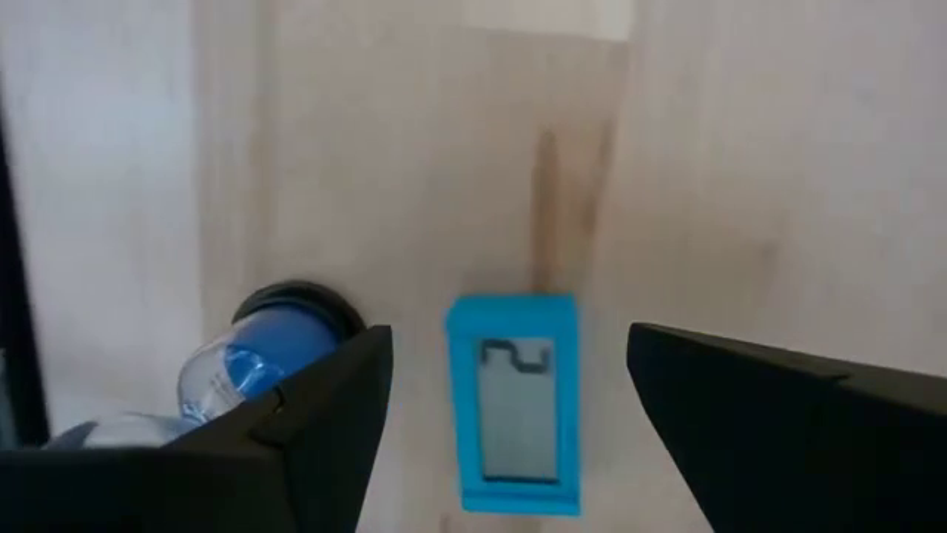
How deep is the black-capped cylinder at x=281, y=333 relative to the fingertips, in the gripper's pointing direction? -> 15 mm
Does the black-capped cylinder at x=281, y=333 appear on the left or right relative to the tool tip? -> left
